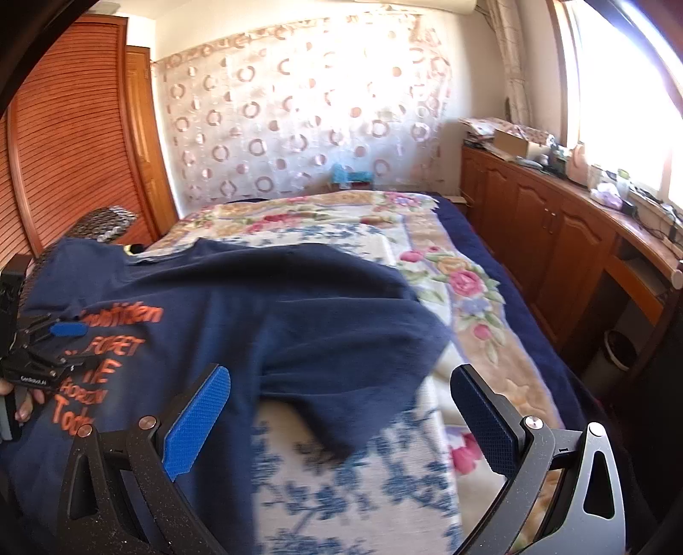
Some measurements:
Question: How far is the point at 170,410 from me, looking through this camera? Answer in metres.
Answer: Around 0.072 m.

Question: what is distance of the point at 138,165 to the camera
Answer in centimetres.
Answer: Maybe 99.0 cm.

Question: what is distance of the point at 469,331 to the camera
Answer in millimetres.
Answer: About 507 mm.

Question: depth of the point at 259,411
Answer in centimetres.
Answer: That's 15.4 cm.

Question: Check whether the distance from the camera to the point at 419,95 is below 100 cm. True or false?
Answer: False

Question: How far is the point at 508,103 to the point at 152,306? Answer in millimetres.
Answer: About 2275 mm, straight-line.

